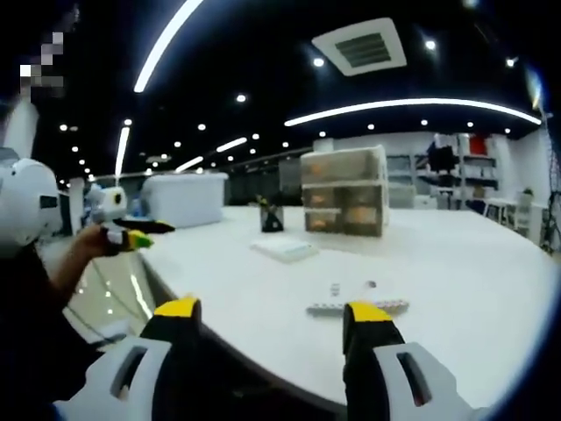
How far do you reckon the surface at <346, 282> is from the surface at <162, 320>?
Measured in 3D, the distance from the surface at <346, 282> to the surface at <162, 320> is 216 millimetres.
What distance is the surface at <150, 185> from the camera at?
The surface at <150, 185> lies at roughly 684 millimetres from the camera.
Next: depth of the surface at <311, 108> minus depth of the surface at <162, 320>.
Depth-wise, the surface at <311, 108> exceeds the surface at <162, 320> by 3483 millimetres.
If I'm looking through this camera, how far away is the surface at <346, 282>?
In this image, the depth of the surface at <346, 282> is roughly 222 millimetres.
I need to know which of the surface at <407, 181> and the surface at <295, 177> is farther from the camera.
Between the surface at <407, 181> and the surface at <295, 177>, the greater distance from the camera belongs to the surface at <407, 181>.
